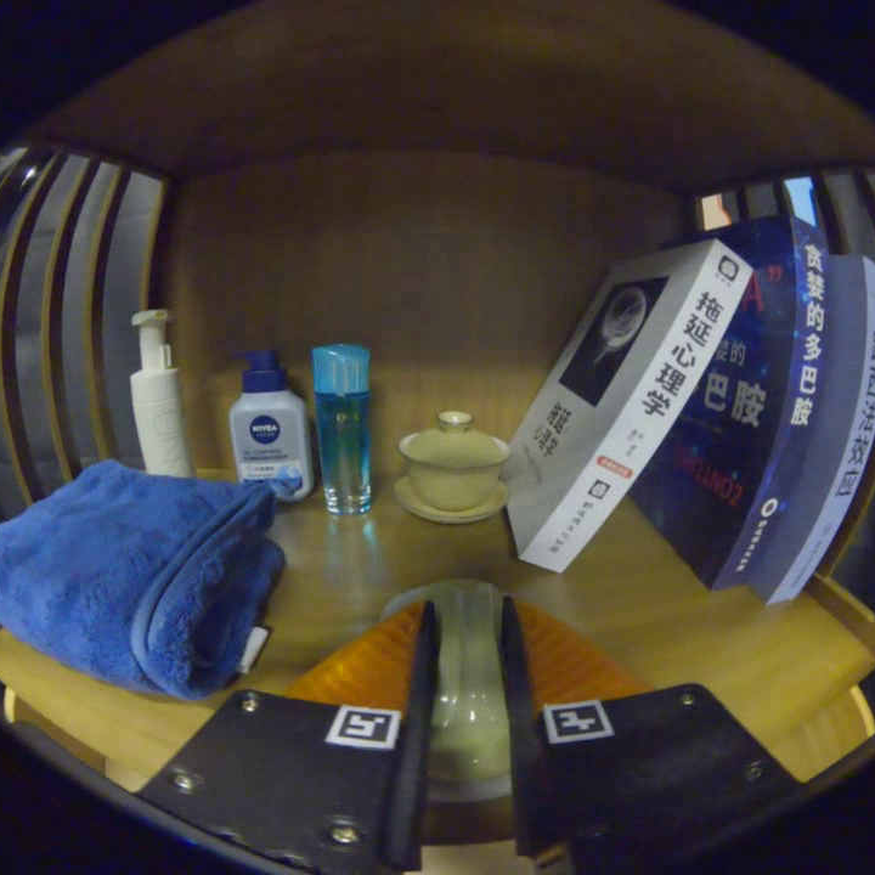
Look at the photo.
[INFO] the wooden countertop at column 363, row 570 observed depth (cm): 23
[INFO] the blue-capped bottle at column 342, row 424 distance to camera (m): 0.27
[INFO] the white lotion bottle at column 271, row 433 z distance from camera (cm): 28
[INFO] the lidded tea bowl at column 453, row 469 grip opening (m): 0.07
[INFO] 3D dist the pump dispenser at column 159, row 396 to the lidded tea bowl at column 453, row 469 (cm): 24
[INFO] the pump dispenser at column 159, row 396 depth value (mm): 237
